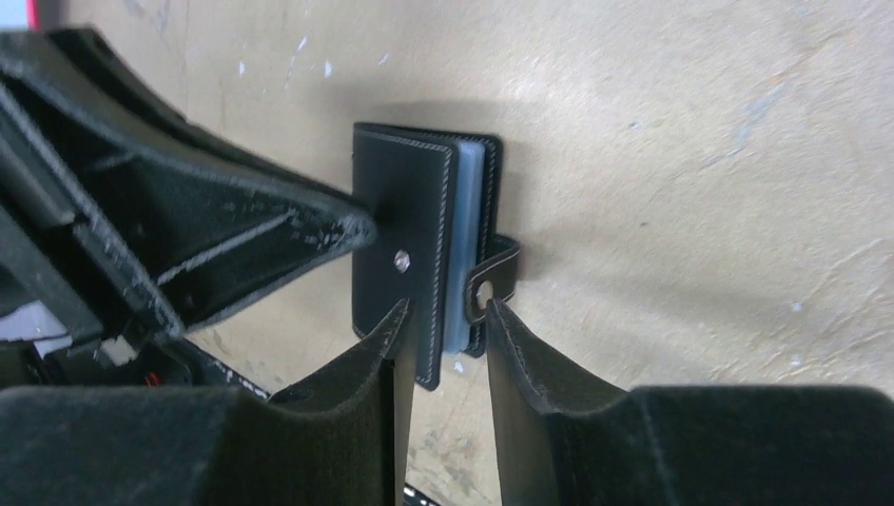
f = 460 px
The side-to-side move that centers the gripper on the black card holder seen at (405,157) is 18 mm to the left.
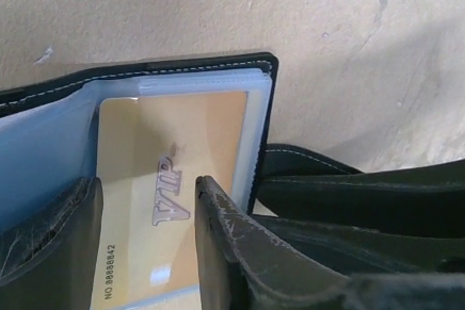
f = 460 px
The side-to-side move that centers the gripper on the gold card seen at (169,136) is 7 mm to the right.
